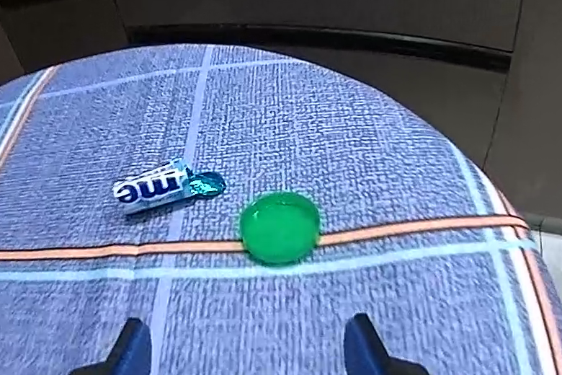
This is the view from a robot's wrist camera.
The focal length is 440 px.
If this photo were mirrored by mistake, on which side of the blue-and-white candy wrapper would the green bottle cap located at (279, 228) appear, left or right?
left

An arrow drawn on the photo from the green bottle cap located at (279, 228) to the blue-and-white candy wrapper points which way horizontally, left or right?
left

